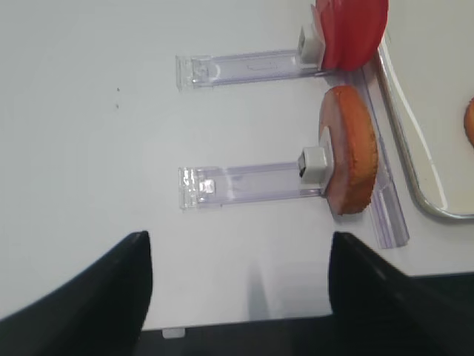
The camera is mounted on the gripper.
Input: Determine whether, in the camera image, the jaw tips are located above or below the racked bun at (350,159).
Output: below
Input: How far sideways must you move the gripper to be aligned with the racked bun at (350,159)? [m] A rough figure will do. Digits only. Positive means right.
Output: 0.07
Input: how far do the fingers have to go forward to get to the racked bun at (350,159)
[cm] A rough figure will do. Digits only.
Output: 12
